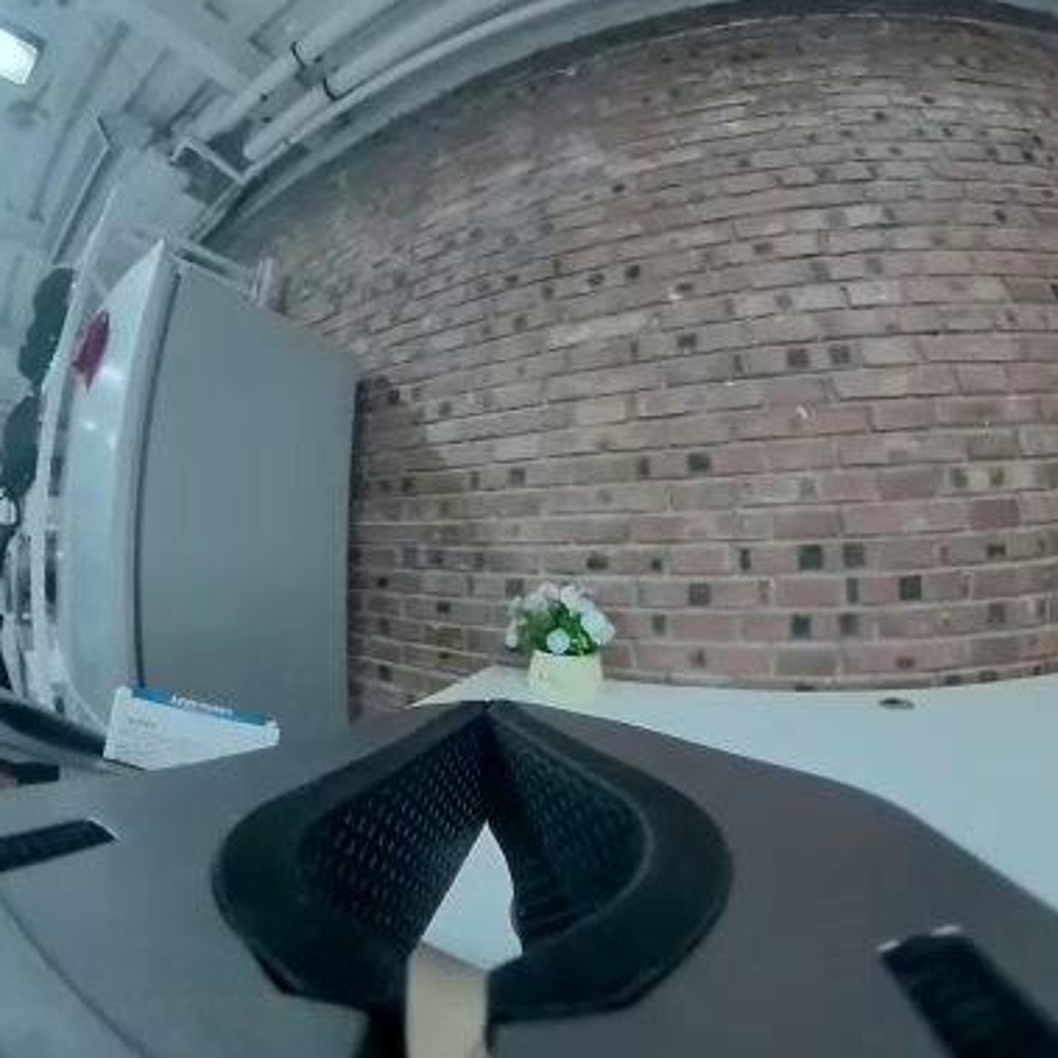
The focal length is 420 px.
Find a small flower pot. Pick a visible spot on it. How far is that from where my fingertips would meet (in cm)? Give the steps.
Where the fingertips would meet: pixel (479, 688), depth ≈ 10.7 cm
Small flower pot: pixel (570, 679), depth ≈ 63.6 cm
Forward = object depth - fingertip depth = 63.6 - 10.7 = 52.9 cm
Right of the fingertips ≈ 11.1 cm
Down from the fingertips ≈ 25.0 cm
Total distance = √(forward² + right² + down²) = √(52.9² + 11.1² + 25.0²) = 59.6 cm
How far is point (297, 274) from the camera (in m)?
1.270
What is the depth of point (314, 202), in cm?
130.0
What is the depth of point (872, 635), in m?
0.552
